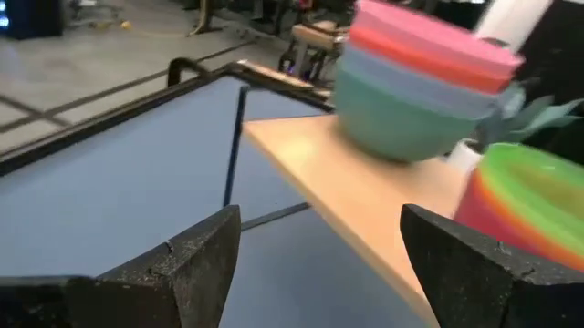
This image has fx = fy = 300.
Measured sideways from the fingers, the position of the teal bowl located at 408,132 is 8.5 centimetres right.
